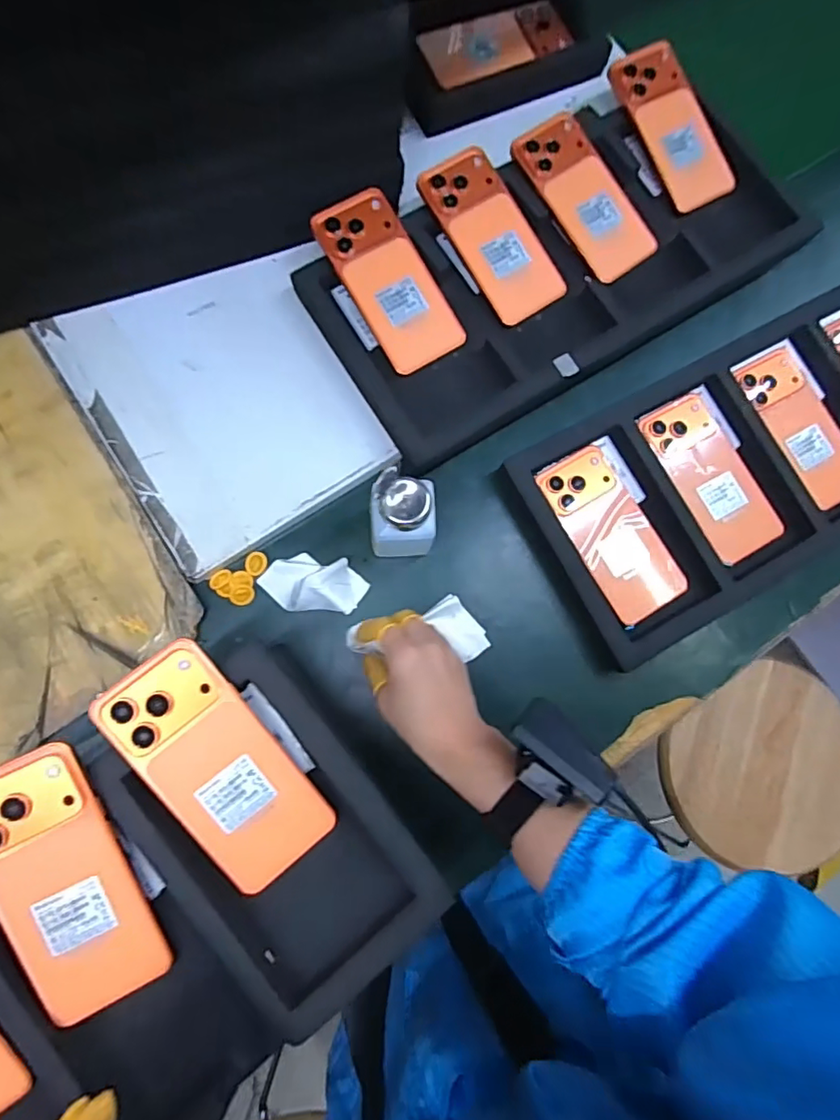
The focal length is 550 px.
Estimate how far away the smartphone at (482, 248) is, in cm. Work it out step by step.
Opposite edges: (446, 161), (540, 312)
Real size parallel to the image plane ≈ 16.9 cm
Size in the image = √((540 - 446)² + (312 - 161)²) = 178 px
Distance = focal length · real size / size in the image = 550 · 16.9 / 178 = 52.2 cm
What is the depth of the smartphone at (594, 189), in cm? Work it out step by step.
Opposite edges: (537, 126), (634, 268)
Real size parallel to the image plane ≈ 17.3 cm
Size in the image = √((634 - 537)² + (268 - 126)²) = 172 px
Distance = focal length · real size / size in the image = 550 · 17.3 / 172 = 55.3 cm
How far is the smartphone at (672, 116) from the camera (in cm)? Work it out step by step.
Opposite edges: (633, 52), (709, 204)
Real size parallel to the image plane ≈ 17.0 cm
Size in the image = √((709 - 633)² + (204 - 52)²) = 170 px
Distance = focal length · real size / size in the image = 550 · 17.0 / 170 = 55.0 cm
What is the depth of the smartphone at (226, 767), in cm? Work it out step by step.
Opposite edges: (132, 672), (297, 862)
Real size parallel to the image plane ≈ 16.5 cm
Size in the image = √((297 - 132)² + (862 - 672)²) = 252 px
Distance = focal length · real size / size in the image = 550 · 16.5 / 252 = 36.0 cm
